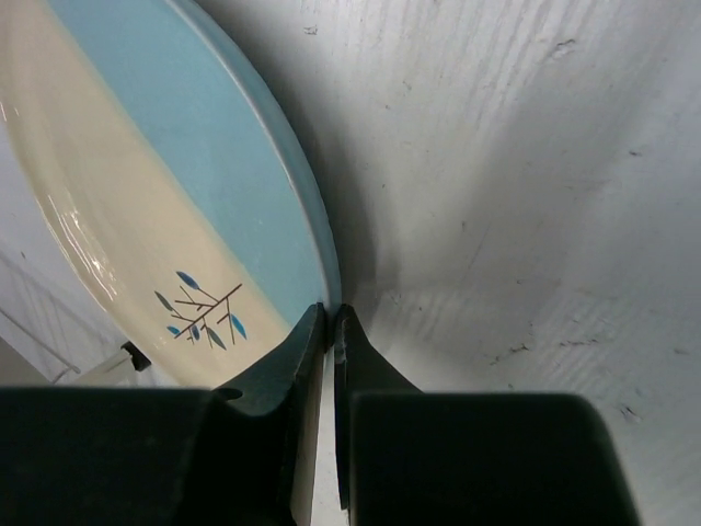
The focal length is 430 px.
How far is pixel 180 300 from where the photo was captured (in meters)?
0.227

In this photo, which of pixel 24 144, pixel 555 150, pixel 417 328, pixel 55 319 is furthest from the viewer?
pixel 55 319

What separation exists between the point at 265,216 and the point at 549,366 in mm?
108

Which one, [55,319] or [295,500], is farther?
[55,319]

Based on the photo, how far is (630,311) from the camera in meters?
0.110

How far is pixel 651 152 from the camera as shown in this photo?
0.300 ft

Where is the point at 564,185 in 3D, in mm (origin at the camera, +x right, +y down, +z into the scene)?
(52, -20, 104)

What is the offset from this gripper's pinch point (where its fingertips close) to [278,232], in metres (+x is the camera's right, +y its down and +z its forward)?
(-0.020, -0.030, 0.009)

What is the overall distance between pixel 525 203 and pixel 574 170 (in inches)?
0.56

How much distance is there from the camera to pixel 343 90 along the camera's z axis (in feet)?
0.404

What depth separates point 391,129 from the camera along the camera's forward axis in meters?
0.121

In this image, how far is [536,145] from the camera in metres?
0.103

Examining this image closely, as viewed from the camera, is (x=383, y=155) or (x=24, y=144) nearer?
(x=383, y=155)

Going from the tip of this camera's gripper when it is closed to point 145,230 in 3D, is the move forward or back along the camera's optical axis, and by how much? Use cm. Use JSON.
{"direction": "forward", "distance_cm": 6.1}

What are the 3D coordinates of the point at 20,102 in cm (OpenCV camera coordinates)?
(-16.7, -8.4, 21.5)

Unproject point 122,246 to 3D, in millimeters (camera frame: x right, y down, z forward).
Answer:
(-124, -13, 232)

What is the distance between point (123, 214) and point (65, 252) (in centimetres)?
8.0

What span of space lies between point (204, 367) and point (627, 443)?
0.215 m

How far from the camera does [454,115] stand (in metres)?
0.110

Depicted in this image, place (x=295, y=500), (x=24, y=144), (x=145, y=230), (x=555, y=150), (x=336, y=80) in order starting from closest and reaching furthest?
(x=295, y=500), (x=555, y=150), (x=336, y=80), (x=145, y=230), (x=24, y=144)

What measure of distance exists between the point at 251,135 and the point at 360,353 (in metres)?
0.083

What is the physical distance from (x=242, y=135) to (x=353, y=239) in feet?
0.166

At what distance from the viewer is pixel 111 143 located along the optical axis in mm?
189

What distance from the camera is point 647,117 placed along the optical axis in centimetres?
8.9

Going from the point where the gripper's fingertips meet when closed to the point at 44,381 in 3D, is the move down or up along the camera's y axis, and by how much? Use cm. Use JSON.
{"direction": "down", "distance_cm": 5.8}

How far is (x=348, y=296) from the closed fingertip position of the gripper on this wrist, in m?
0.016

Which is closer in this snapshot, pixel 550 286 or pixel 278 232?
pixel 550 286
